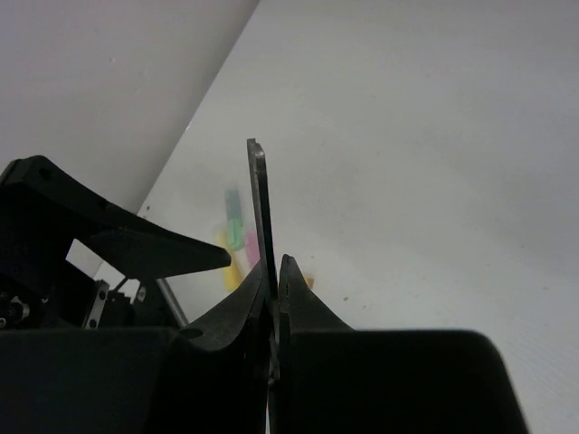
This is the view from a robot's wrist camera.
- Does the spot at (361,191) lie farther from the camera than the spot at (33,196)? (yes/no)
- Yes.
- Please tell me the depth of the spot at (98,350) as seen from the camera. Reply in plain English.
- Looks like 1.3 in.
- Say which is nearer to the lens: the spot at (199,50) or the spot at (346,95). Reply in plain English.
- That's the spot at (346,95).
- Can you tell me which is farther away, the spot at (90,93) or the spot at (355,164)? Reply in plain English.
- The more distant is the spot at (90,93).
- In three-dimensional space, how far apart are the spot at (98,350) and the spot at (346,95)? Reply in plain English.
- roughly 19.1 in
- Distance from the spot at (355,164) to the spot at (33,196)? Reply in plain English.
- Just about 13.2 in.
